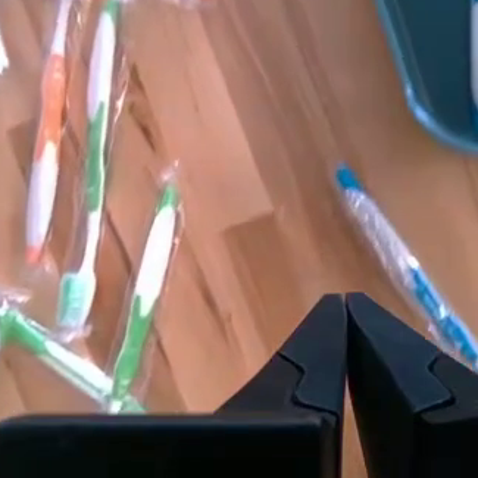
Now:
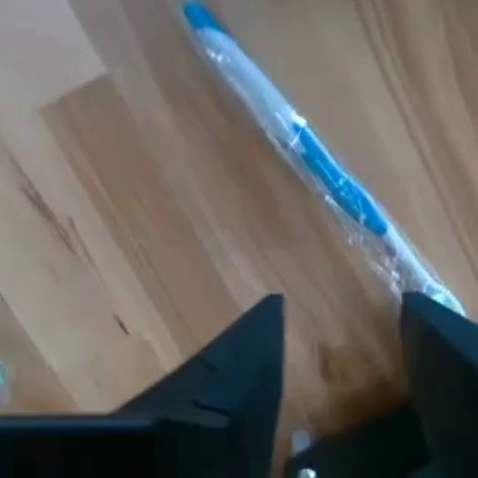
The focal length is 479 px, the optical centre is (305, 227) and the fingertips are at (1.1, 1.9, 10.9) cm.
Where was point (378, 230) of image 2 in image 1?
[471, 357]
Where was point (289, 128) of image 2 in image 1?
[405, 270]
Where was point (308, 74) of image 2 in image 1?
[425, 228]
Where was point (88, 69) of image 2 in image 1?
[260, 206]
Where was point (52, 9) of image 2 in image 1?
[242, 164]
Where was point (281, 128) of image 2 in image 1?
[399, 269]
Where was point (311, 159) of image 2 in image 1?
[420, 295]
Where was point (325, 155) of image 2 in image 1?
[433, 293]
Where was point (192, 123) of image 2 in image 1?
[329, 254]
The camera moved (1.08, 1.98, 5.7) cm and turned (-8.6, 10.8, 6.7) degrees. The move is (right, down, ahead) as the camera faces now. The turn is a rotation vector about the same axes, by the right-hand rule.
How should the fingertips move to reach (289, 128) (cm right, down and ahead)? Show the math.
Same point in image 1: (405, 270)
Lens distortion: small
Corrected for the turn = (405, 270) rotated by (8.6, -10.8, -6.7) degrees = (313, 191)
Shift in y = 191 - 128 = 63 px
Pixels from centre = 191 - 227 = -36 px
Depth = (focal length * move down - pixels from centre * move ahead) / shift = (479 * 1.98 - (-36) * 5.7) / 63 = (948.42 - (-205.2)) / 63 = 1153.62 / 63 = 18.3 cm
Right of the camera = (x - centre x) * depth / focal length = (289 - 305) * 18.3 / 479 = -0.6 cm
Down from the camera = (y - centre y) * depth / focal length = (128 - 227) * 18.3 / 479 = -3.8 cm
From the fingertips = (right, down, depth) - fingertips = (-0.6, -3.8, 18.3) - (1.1, 1.9, 10.9) = (-1.7, -5.7, 7.4) cm
If I closed now, would that point be between the fingertips? no
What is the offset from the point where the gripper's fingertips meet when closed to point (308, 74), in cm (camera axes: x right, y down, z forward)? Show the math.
Same point in image 1: (425, 228)
Lens distortion: small
Corrected for the turn = (425, 228) rotated by (8.6, -10.8, -6.7) degrees = (328, 148)
Shift in y = 148 - 74 = 74 px
Pixels from centre = 148 - 227 = -79 px
Depth = (focal length * move down - pixels from centre * move ahead) / shift = (479 * 1.98 - (-79) * 5.7) / 74 = (948.42 - (-450.3)) / 74 = 1398.72 / 74 = 18.9 cm
Right of the camera = (x - centre x) * depth / focal length = (308 - 305) * 18.9 / 479 = 0.1 cm
Down from the camera = (y - centre y) * depth / focal length = (74 - 227) * 18.9 / 479 = -6.0 cm
From the fingertips = (right, down, depth) - fingertips = (0.1, -6.0, 18.9) - (1.1, 1.9, 10.9) = (-1.0, -7.9, 8.0) cm
If I closed now, would that point be between the fingertips? no
